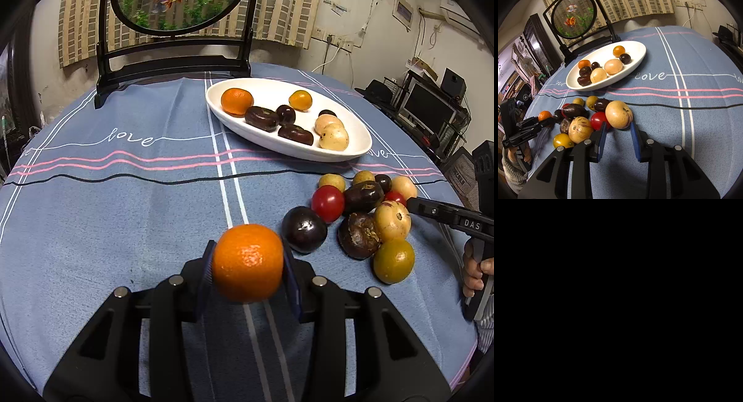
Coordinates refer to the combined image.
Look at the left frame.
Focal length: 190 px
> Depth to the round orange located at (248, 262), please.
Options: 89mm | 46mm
89mm
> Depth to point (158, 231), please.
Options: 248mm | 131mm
131mm
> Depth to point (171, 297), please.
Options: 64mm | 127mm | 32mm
64mm
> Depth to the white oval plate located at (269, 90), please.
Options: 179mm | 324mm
324mm
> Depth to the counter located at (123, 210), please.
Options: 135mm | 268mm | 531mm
135mm
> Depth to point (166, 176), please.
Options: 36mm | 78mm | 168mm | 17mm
168mm
